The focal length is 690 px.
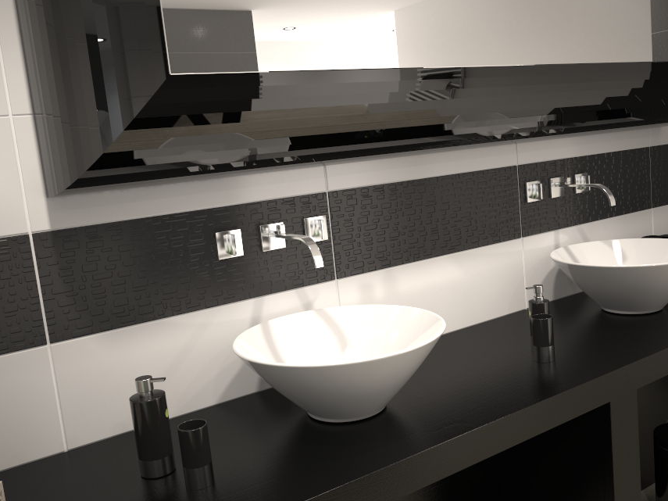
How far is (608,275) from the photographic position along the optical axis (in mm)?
2313

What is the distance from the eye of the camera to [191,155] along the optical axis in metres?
1.69

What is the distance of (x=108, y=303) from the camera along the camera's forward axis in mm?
1803

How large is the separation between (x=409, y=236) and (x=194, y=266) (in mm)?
767

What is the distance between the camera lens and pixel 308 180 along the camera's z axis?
2.10m

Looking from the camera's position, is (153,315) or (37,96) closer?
(37,96)

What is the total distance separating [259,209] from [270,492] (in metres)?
0.86

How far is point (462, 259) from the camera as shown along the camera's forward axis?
2.48m

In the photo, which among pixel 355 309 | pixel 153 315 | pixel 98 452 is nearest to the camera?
pixel 98 452

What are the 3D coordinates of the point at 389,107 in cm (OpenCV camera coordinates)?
(16, -40, 195)

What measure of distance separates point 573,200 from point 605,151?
0.95 feet

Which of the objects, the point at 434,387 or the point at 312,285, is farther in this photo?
the point at 312,285

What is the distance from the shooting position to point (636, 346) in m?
2.10

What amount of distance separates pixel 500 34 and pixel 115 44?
1191 millimetres

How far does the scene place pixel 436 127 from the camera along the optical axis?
2.09 m

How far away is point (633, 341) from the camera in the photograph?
2.16m

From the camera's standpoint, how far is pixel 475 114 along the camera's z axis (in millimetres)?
2154

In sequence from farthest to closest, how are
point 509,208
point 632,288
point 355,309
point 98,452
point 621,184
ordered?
point 621,184 → point 509,208 → point 632,288 → point 355,309 → point 98,452

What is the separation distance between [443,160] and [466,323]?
60 cm

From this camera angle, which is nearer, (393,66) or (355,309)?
(393,66)

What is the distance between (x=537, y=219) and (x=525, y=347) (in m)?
0.66

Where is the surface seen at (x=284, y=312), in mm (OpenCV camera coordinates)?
(-148, 186, 2092)

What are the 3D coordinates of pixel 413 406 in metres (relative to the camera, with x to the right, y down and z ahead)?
(0.21, 0.41, 1.82)
